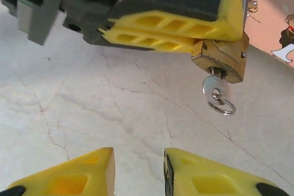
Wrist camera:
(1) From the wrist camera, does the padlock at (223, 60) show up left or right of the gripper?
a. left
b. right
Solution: b
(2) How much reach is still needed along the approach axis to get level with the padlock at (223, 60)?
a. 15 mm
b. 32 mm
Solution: b
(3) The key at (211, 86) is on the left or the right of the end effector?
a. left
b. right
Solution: b
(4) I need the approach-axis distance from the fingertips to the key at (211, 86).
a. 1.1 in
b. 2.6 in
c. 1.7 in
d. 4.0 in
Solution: a
